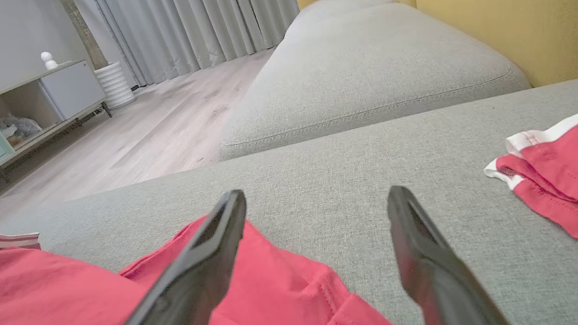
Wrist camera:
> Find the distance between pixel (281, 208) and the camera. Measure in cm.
Around 29.8 centimetres.
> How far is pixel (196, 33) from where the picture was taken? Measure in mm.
About 3675 millimetres from the camera.
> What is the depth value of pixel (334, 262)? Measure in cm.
About 22.4 centimetres.
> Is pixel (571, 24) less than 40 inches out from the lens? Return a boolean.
True
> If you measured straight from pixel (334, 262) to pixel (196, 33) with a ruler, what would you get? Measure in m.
Around 3.838 metres.
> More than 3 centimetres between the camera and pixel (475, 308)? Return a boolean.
True
